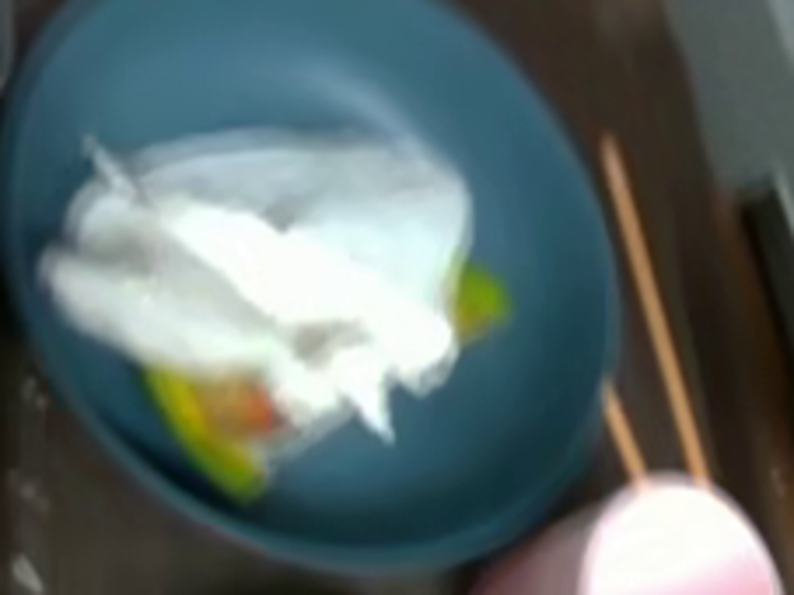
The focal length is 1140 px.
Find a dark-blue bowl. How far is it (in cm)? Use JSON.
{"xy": [246, 26], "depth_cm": 37.2}
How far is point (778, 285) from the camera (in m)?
0.508
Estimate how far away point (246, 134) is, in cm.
38.3
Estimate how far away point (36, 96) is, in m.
0.304
